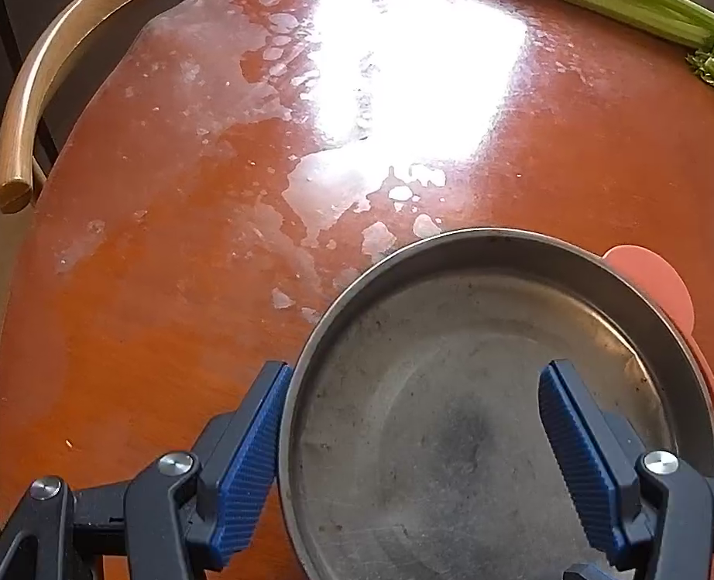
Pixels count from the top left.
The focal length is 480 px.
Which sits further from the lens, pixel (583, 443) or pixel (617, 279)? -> Pixel (617, 279)
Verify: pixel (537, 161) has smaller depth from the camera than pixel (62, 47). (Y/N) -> Y
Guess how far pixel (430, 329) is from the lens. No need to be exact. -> 14 centimetres
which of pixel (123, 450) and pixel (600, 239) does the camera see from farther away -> Pixel (600, 239)
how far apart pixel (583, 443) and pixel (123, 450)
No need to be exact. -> 15 centimetres
